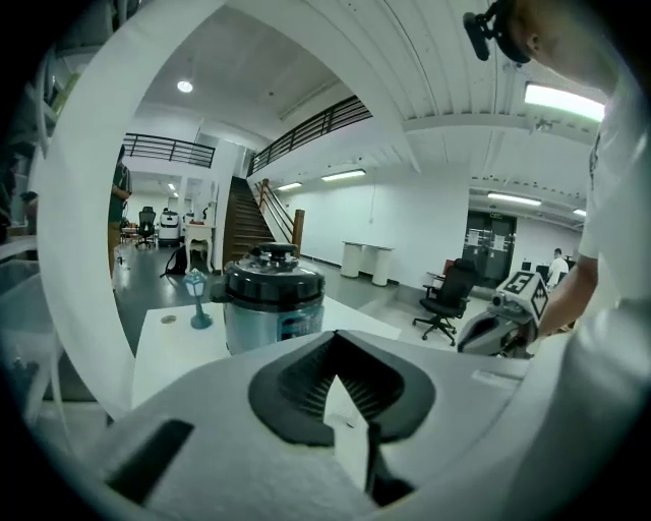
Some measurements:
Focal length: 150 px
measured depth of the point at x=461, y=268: 186.5 centimeters
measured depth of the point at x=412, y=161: 229.6 centimeters
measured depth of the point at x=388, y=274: 292.4 centimeters
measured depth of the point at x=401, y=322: 210.9 centimeters
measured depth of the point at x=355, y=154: 275.5 centimeters
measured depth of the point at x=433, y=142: 186.3 centimeters
